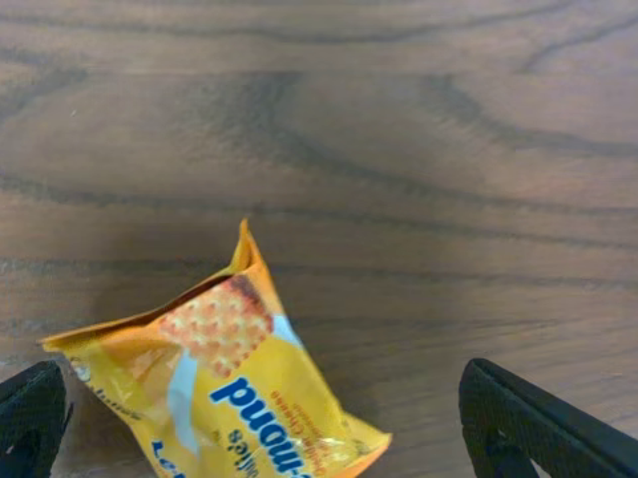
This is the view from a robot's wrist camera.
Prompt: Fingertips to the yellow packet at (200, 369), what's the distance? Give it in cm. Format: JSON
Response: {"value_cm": 1.4}

